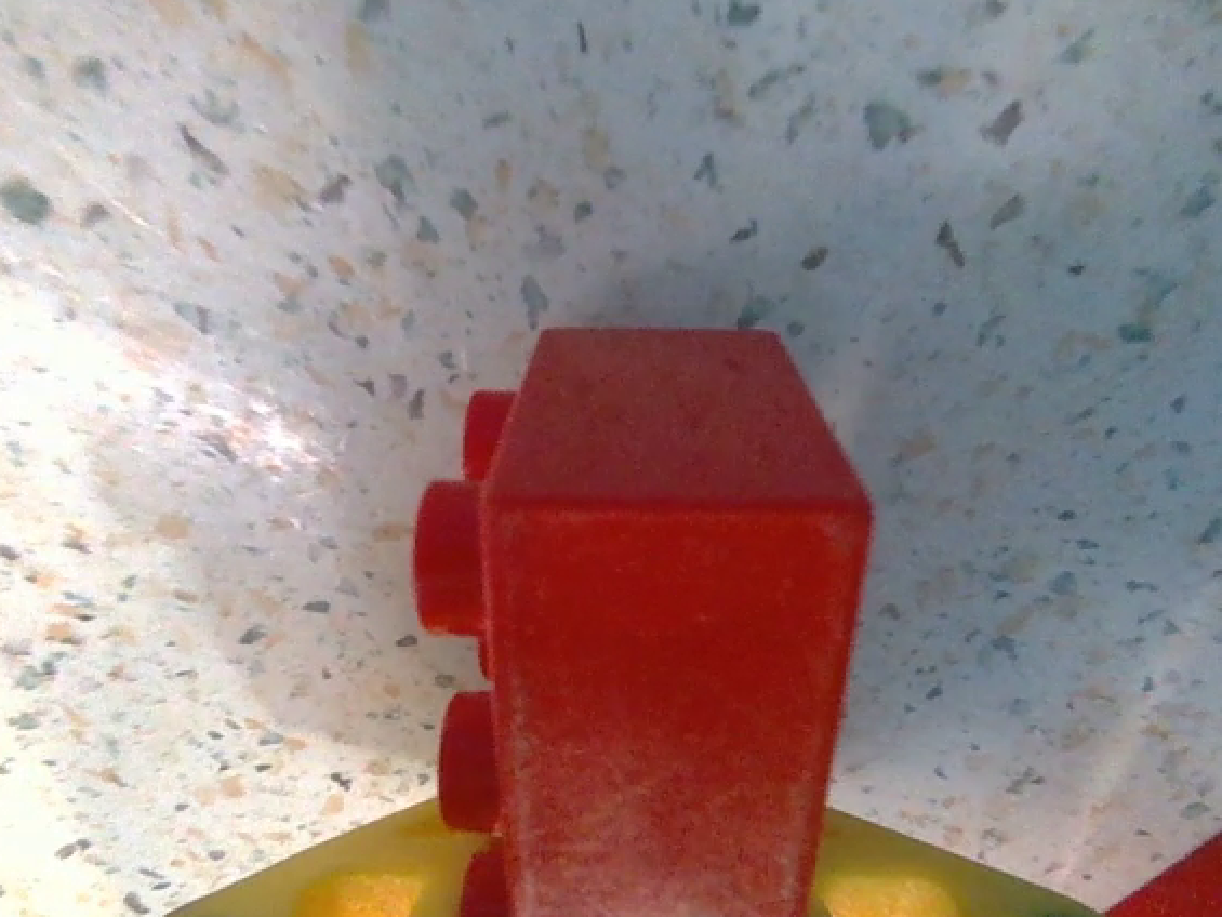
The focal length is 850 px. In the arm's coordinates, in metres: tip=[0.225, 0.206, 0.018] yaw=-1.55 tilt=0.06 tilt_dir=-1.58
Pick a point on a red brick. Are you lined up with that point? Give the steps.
Red brick: at (652, 639)
Where the gripper would land: (618, 770)
Offset right in the picture: about 0.000 m
Offset up in the picture: about 0.045 m
Picture right, in the arm's axes = (cos(yaw), sin(yaw)) = (cos(-1.55), sin(-1.55)) = (0.021, -1.000)
Picture up, in the arm's axes = (-sin(yaw), cos(yaw)) = (1.000, 0.021)
Move = offset right * picture right + offset up * picture up = 0.000 * (0.021, -1.000) + 0.045 * (1.000, 0.021) = (0.045, 0.001) m
Target = tip + move = (0.225, 0.206) + (0.045, 0.001) = (0.270, 0.207) m
Distance to move = sqrt(0.045^2 + 0.001^2) = 0.045 m
Lined up (within 0.02 m)? 0.045 >= 0.02, so no
